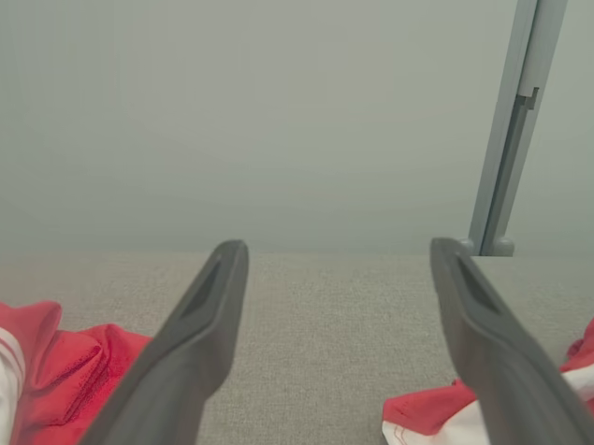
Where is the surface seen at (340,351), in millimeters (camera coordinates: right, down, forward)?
(31, 93, 327)

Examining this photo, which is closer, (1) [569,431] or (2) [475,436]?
(1) [569,431]

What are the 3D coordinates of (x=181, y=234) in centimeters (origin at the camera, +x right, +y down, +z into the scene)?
(-17.9, 1.9, 74.8)

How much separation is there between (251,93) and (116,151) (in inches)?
8.32

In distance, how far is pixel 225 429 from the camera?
0.269m

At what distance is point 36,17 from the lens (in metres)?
0.613

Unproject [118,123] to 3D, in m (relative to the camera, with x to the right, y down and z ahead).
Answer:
(-0.247, -0.138, 0.673)

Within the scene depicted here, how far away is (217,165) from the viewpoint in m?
0.704

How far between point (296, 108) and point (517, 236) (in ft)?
1.467

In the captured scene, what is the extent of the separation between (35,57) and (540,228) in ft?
2.674

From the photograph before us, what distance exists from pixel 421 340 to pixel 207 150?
18.28 inches

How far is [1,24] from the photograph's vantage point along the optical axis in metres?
0.614

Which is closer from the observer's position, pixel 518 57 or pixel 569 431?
pixel 569 431

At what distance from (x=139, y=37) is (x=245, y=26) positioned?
5.48 inches

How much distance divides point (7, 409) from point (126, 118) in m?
0.517

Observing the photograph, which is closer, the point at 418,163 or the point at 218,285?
the point at 218,285

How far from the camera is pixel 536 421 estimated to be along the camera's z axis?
62 millimetres

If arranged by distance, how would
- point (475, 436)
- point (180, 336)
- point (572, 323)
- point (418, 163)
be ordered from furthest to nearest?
point (418, 163) → point (572, 323) → point (475, 436) → point (180, 336)

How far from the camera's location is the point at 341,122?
2.237ft

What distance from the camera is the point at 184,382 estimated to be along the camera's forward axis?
75mm

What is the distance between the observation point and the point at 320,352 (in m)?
0.325

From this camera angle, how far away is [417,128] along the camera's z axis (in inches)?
27.08

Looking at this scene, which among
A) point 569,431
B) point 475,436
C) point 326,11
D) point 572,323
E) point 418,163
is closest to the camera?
point 569,431
